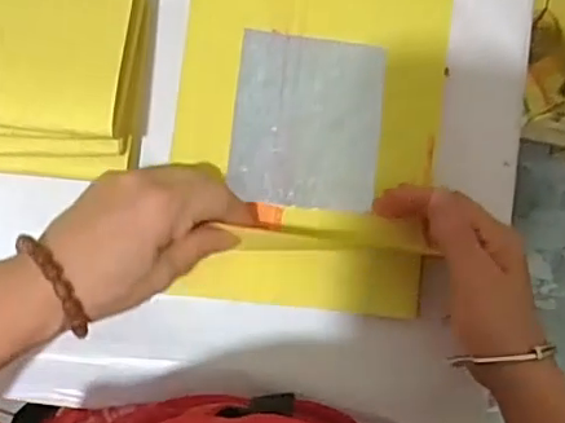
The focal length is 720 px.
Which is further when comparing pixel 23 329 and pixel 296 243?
pixel 296 243

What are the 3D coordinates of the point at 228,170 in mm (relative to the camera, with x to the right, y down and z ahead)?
(-33, -25, 434)

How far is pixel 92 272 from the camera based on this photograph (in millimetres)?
334

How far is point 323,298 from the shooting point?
428mm

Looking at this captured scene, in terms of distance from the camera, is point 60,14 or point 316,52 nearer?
point 60,14

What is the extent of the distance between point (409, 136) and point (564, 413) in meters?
0.184

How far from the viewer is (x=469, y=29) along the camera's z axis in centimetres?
48.5

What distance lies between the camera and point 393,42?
460mm

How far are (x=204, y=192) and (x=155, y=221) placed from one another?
0.032m

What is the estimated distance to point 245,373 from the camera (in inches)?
17.06

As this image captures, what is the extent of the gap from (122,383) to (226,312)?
3.00 inches

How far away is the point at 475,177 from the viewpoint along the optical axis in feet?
1.557

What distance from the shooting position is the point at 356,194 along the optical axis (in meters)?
0.438

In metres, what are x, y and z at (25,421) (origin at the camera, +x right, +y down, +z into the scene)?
(-0.171, 0.139, 0.464)

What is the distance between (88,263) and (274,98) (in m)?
0.168

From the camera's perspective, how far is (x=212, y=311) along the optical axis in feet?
1.389

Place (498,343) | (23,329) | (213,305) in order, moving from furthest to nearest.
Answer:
(213,305), (498,343), (23,329)

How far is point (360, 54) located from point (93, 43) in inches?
6.27

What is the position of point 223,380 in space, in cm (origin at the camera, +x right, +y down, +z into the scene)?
(-3.6, 10.4, 43.2)

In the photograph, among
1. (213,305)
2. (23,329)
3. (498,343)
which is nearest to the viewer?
(23,329)

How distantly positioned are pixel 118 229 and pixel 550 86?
0.914 meters

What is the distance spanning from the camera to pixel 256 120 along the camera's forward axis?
0.442 meters

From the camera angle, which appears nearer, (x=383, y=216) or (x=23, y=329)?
(x=23, y=329)
